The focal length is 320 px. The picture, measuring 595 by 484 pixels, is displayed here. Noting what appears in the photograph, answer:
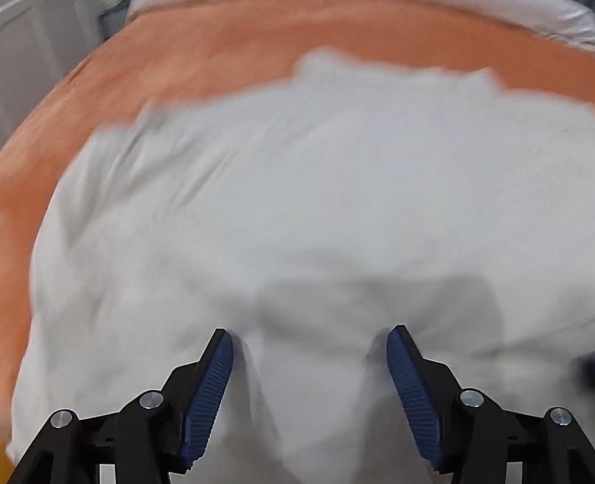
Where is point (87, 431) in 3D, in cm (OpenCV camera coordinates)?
(-5.9, 5.1, 6.5)

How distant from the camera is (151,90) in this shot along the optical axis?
0.38 m

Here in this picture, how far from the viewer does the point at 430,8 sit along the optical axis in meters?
0.68

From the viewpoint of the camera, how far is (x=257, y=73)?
38.4 centimetres

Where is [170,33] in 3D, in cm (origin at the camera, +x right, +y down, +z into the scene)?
(-28.2, -45.9, 57.0)

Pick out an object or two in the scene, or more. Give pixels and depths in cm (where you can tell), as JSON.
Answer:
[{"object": "orange bed cover", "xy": [222, 44], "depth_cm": 47.6}, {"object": "large white garment", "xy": [359, 197]}]

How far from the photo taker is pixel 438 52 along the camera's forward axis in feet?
1.48

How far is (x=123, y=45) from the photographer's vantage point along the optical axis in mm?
568

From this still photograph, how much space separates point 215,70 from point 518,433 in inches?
18.90

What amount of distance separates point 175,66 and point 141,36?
0.33 m

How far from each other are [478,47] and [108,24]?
72.83 inches

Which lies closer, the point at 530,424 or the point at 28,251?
the point at 530,424

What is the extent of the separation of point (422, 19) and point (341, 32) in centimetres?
28.2

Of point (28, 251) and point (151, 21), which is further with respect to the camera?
point (151, 21)

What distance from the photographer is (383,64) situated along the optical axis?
398mm

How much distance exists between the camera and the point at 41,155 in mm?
311

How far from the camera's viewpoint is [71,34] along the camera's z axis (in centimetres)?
107.7

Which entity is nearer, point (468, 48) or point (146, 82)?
point (146, 82)
